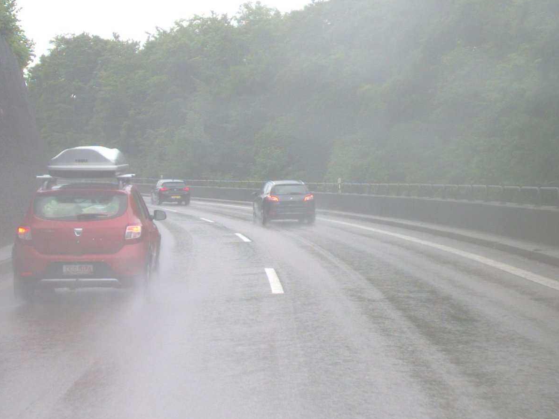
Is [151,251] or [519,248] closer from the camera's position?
[151,251]

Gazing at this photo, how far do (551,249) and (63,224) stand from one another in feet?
42.4

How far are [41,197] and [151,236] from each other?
1.39 metres

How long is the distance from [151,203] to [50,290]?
2.12m

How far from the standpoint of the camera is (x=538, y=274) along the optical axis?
82.6 feet

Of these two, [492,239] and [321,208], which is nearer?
[492,239]

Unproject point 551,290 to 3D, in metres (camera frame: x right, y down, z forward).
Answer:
(3.70, 1.10, 21.96)

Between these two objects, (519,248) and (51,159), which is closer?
(51,159)

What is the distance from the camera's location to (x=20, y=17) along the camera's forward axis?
5213 centimetres

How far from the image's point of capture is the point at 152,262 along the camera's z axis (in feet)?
61.7

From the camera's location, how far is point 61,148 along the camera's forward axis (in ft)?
62.3

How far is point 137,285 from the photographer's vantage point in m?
18.8

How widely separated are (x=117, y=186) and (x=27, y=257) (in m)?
1.45

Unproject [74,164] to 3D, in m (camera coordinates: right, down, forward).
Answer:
(-2.41, -0.53, 18.96)

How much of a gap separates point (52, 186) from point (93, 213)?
1.89 ft

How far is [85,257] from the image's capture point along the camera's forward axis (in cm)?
1876

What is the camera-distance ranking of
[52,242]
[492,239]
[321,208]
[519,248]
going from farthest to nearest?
[321,208]
[492,239]
[519,248]
[52,242]

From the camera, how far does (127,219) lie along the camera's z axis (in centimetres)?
1890

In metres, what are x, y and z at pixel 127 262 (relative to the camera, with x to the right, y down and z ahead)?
(-1.78, 0.62, 18.79)

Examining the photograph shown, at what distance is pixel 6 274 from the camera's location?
18688mm

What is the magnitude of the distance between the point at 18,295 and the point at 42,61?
169ft

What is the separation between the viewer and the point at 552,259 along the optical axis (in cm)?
2850

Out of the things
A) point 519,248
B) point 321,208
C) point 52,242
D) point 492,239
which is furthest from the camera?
point 321,208
